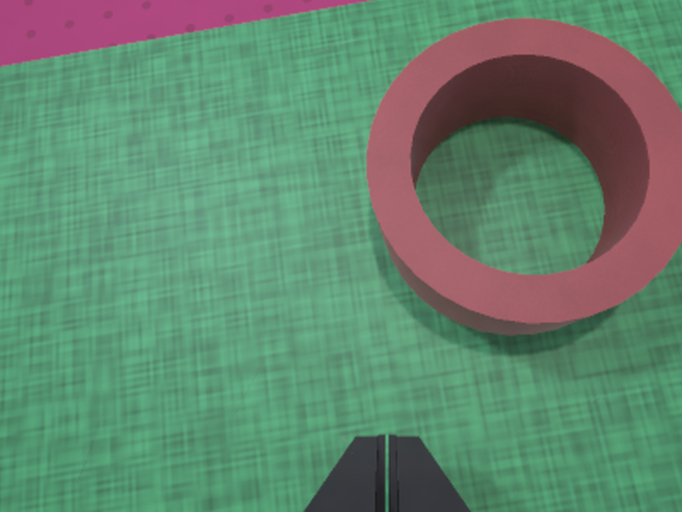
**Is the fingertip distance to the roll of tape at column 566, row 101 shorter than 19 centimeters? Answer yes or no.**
Yes.

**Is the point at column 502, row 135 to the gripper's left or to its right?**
right

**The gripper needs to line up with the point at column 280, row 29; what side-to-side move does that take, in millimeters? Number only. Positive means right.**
-48

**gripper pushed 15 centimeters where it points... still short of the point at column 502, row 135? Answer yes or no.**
No.

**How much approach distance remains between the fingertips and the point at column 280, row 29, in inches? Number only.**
4.3

